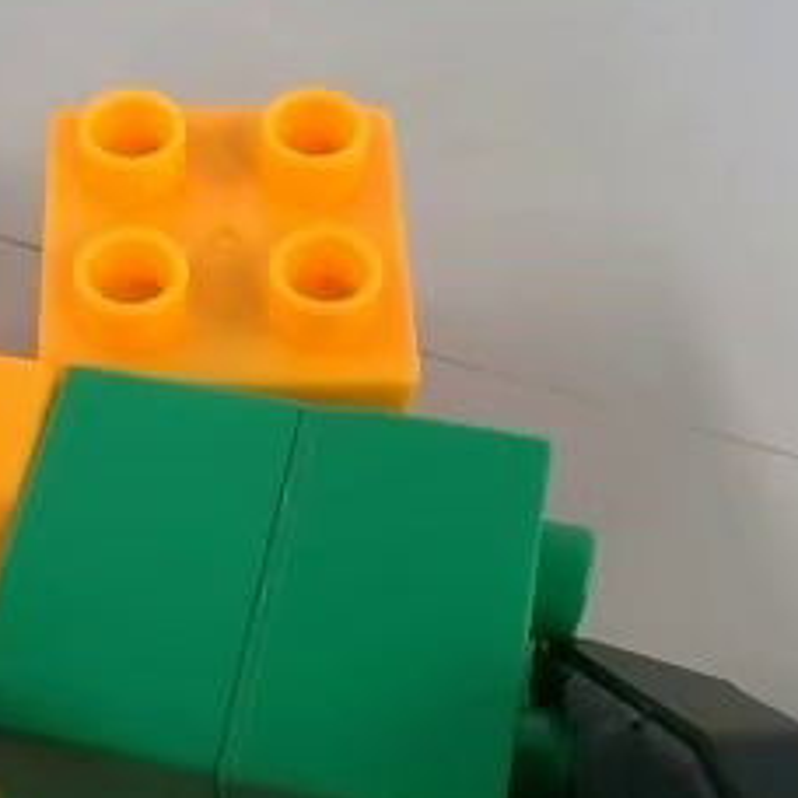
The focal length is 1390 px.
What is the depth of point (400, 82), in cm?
15.7
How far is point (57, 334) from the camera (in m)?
0.108
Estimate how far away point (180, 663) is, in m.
0.092
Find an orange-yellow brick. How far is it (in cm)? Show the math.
Location: (225, 246)
Edges: (47, 248), (404, 248)
Span in the image = 404 − 47 = 357 px
Actual span ≈ 2.9 cm
Depth = focal length × actual span / span in the image = 1390 × 2.9 / 357 = 11.3 cm
